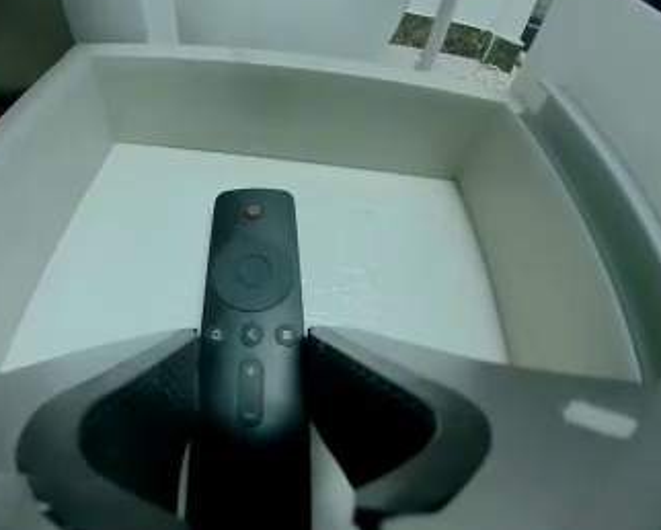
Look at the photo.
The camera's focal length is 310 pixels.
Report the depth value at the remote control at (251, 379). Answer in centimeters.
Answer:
~10.3 centimeters
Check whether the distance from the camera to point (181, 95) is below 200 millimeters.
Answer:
yes
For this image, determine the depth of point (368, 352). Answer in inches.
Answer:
~3.6 inches
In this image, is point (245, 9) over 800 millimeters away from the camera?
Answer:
no
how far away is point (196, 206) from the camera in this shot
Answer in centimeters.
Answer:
~14.1 centimeters
